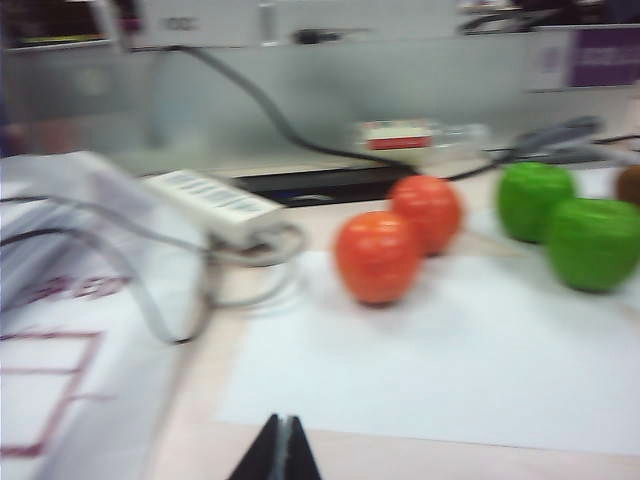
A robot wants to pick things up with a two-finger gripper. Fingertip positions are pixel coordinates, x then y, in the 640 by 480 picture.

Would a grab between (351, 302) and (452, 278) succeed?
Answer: No

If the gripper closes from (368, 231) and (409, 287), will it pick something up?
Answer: Yes

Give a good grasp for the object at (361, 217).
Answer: [[321, 256], [428, 251]]

